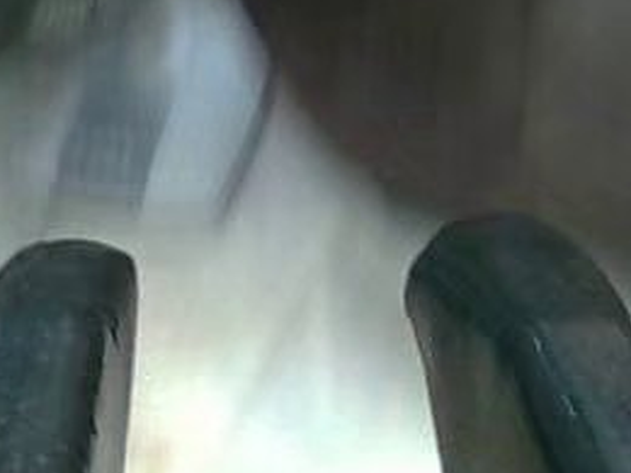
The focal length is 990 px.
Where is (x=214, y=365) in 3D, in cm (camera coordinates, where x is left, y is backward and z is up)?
(8.6, -84.1, -10.9)

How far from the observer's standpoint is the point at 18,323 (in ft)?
0.238

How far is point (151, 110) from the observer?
0.935 m

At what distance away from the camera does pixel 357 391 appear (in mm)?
809

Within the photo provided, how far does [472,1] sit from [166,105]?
0.505m

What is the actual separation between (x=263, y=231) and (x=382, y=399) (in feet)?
0.640

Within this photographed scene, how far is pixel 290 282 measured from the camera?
0.870 meters

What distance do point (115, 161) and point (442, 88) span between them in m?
0.442

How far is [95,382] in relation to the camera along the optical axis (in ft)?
0.226

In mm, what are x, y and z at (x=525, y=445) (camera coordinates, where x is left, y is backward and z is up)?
(-15, -71, -15)

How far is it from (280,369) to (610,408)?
2.525ft

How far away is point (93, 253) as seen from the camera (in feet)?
0.283

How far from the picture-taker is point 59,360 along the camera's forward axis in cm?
6.9

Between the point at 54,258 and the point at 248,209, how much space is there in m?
0.831

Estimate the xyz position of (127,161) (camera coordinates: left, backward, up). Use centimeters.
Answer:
(17.6, -91.0, 7.2)

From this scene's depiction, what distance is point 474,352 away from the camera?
0.274ft

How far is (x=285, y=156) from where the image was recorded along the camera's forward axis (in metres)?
0.941
